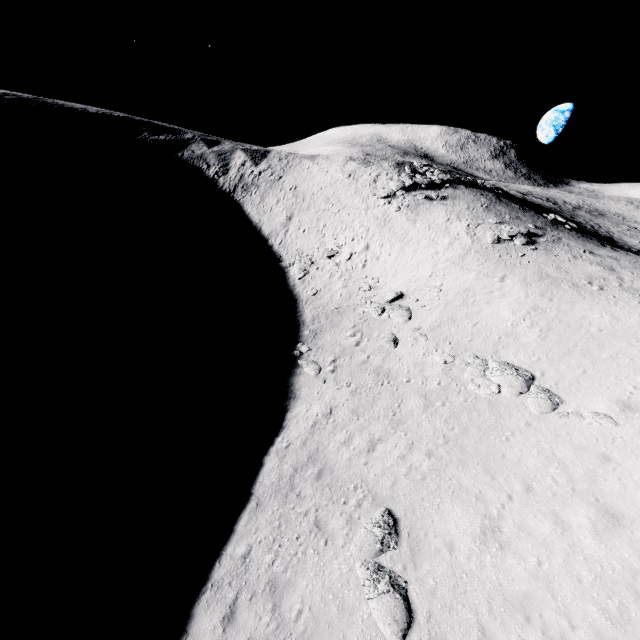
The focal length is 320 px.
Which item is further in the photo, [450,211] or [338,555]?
[450,211]

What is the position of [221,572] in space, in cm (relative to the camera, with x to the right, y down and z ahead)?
(-277, 711, 901)

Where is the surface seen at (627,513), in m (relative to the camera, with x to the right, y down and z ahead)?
(8.78, 5.52, 9.13)

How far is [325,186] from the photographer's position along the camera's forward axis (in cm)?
3803

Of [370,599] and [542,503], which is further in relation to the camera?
[542,503]

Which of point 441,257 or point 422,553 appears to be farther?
point 441,257

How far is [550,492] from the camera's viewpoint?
1030 centimetres

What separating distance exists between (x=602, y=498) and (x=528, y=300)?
14820 millimetres

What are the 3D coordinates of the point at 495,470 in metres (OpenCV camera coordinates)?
(6.29, 5.39, 11.46)

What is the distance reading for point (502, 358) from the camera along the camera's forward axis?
17391 mm

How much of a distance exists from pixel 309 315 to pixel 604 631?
20.9 meters

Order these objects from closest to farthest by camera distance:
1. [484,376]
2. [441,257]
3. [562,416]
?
[562,416] → [484,376] → [441,257]

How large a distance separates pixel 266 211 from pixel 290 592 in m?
34.8

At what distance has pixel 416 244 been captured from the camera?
30.1 meters

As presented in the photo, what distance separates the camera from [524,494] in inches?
411

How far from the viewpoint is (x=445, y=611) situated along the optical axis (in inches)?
307

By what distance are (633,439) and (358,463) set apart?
384 inches

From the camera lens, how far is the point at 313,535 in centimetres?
997

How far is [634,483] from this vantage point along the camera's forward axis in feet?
32.4

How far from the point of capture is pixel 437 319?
22094 millimetres

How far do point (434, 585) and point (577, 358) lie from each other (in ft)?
44.1

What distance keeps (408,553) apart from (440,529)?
1.31m

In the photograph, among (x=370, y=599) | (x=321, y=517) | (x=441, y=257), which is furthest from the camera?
(x=441, y=257)
